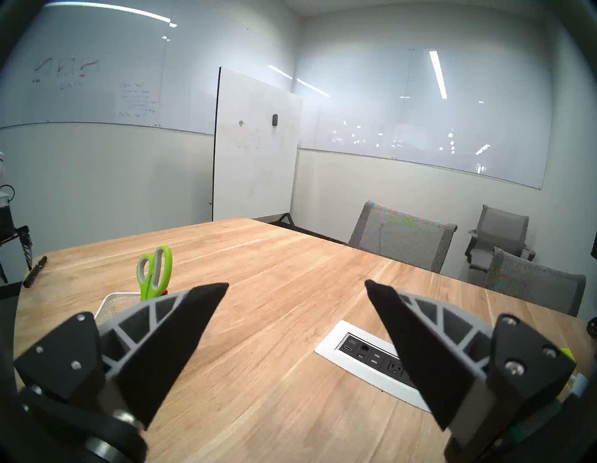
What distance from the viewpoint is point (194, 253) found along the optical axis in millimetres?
727

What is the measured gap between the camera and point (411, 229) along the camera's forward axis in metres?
0.99

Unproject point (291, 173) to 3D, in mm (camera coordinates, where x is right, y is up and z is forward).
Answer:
(-47, 689, 2959)

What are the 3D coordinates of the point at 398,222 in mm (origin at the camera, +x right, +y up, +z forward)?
(484, 14, 1034)

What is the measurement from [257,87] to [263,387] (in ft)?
8.15

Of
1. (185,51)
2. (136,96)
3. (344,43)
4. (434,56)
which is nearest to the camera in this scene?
(136,96)

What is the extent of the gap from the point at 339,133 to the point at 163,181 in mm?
2024

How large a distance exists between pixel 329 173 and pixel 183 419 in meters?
2.84

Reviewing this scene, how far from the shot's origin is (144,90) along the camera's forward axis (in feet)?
5.35

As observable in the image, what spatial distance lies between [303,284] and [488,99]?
2.51 m

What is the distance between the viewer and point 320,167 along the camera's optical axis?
9.641ft

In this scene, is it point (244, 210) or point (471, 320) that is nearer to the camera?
point (471, 320)

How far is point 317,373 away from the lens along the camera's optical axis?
356 mm

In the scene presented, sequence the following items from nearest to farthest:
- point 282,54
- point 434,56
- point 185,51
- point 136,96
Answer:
point 136,96, point 185,51, point 434,56, point 282,54

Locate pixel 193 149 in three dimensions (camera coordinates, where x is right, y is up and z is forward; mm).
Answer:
(-993, 736, 2136)

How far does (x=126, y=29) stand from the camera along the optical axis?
1.31 metres

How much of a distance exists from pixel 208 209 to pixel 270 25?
90.01 inches

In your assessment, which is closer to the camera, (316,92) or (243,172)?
(243,172)

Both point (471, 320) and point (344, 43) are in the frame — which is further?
point (344, 43)

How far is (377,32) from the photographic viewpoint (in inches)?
87.64

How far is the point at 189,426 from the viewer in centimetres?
24.0

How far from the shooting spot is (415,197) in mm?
2308

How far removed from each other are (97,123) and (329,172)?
2.41m
